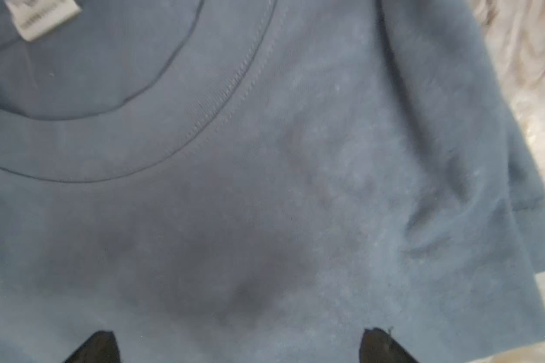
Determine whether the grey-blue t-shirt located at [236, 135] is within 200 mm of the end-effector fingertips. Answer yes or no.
yes
